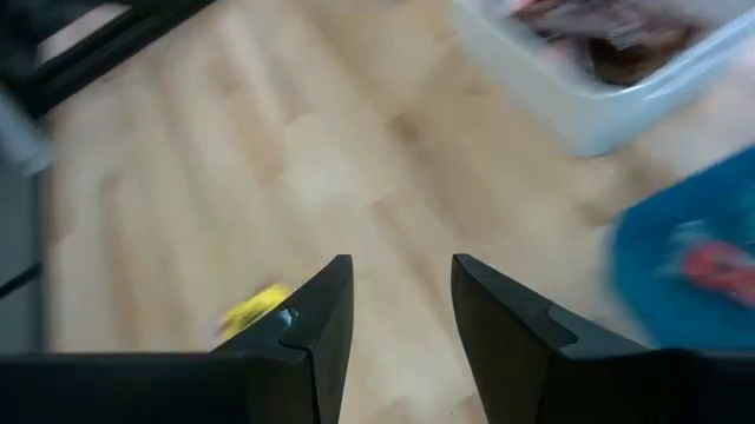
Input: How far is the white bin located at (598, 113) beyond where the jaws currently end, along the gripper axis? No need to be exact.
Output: 13 cm
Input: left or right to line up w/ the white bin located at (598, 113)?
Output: right
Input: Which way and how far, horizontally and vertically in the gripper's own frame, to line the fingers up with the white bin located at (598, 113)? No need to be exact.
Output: right: 12 cm, then up: 3 cm
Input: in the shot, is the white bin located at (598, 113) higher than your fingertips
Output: yes
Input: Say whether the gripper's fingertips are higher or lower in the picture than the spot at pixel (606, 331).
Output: higher
